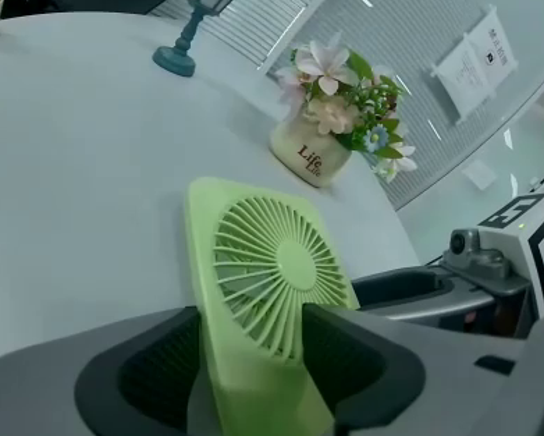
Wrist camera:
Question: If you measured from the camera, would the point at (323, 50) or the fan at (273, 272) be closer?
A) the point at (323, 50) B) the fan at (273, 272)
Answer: B

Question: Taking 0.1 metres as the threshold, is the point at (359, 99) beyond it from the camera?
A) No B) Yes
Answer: B

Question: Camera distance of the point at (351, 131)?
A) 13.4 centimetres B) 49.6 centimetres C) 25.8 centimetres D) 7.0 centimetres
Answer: C

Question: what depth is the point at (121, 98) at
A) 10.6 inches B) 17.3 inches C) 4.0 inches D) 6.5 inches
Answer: D

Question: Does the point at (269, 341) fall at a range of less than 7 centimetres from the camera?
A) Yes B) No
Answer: B

